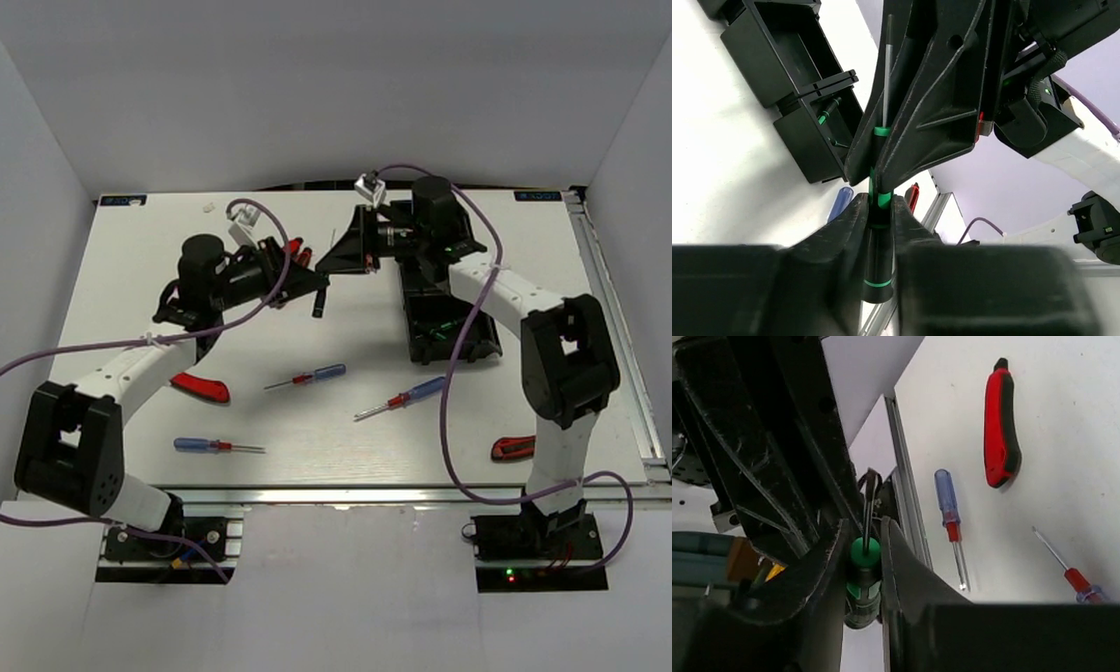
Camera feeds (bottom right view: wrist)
Question: depth from camera for the point at column 864, row 384
Answer: about 77.8 cm

Question: What's the camera-distance offset of the point at column 949, row 568 beyond the green collar at column 864, row 553?
Answer: about 37.3 cm

Question: farther from camera: the point at column 973, row 353 than the point at column 993, row 481?
Answer: yep

Question: Straight-line distance, the green collar at column 864, row 553 to the point at column 698, row 500?
Answer: about 42.7 cm

